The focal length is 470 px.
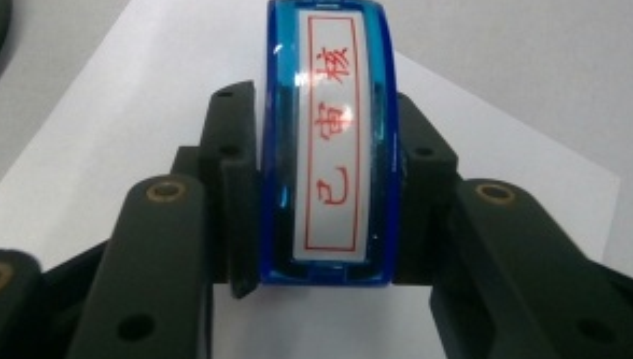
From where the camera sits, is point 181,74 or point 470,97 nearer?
point 181,74

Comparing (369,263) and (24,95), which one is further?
(24,95)

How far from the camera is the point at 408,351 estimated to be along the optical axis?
0.12 meters

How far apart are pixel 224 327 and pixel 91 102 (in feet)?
0.21

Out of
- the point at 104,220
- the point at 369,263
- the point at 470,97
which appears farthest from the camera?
the point at 470,97

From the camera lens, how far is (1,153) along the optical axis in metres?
0.10

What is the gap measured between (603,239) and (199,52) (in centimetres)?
12.6

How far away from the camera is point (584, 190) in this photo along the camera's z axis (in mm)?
143

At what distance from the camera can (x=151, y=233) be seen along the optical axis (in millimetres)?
65

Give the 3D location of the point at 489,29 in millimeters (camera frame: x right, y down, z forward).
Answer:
(53, -47, 148)

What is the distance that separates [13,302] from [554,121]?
0.15 meters

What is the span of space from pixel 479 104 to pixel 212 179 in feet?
0.31

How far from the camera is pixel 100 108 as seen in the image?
0.11 metres

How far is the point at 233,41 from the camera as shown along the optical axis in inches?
4.95

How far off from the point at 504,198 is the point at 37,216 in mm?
98

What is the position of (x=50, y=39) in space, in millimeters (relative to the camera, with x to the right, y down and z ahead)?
(-68, -36, 113)

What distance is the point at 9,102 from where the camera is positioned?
0.11 meters

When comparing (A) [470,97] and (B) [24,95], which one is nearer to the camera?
(B) [24,95]

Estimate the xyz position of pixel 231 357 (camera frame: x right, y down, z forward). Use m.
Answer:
(-0.020, 0.042, 0.108)

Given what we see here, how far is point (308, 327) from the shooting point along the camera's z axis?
4.50 inches

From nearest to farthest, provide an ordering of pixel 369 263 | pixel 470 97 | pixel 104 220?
pixel 369 263, pixel 104 220, pixel 470 97

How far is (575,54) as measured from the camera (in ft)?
0.51

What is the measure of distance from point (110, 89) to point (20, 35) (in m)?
0.03
